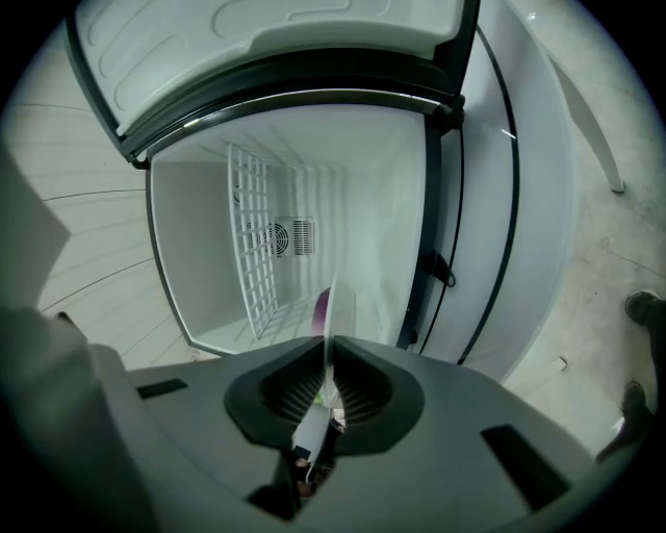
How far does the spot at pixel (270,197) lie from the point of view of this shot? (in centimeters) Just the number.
33.8
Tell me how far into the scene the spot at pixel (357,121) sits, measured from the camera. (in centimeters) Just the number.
14.9
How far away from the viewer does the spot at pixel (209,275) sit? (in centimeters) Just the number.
30.8
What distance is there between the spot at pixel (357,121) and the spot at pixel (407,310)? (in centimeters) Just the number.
24.9
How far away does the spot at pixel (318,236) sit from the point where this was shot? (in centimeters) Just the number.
38.2
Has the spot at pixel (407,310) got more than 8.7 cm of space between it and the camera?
yes
